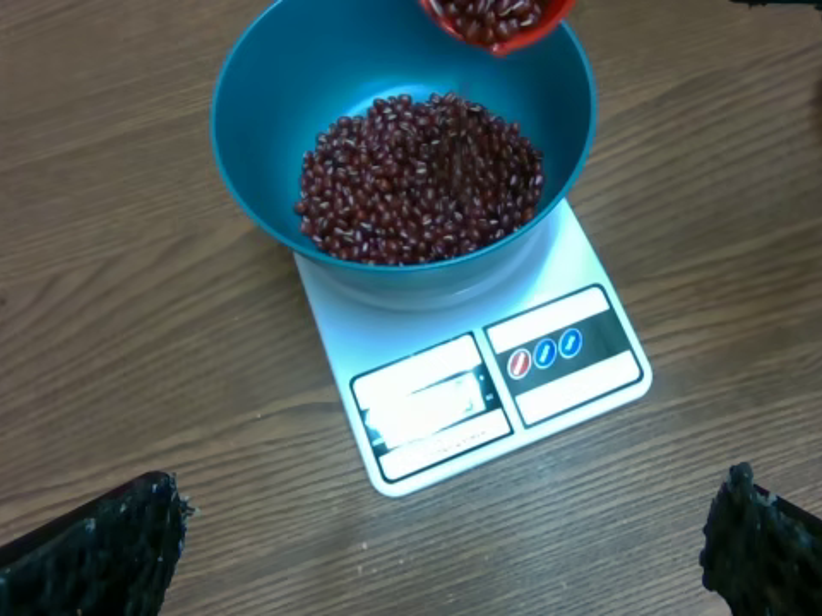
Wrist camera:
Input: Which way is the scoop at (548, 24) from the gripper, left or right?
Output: right
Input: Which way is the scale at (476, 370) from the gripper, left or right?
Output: right
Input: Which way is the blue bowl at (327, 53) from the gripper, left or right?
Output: left
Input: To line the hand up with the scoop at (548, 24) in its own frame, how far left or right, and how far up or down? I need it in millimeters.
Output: 32 mm right and 76 mm up
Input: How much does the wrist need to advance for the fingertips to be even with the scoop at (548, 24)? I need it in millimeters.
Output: 135 mm
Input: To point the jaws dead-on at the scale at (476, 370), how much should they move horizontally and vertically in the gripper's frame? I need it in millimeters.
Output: 12 mm right and 80 mm down
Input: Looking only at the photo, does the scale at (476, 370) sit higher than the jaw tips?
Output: yes
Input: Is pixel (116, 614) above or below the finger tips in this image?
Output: below
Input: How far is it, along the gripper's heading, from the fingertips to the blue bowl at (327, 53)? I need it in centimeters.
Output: 24.9 cm
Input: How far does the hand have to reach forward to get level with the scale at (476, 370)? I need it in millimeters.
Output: 169 mm
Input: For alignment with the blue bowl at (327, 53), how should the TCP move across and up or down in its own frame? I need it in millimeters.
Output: 66 mm left and 65 mm up
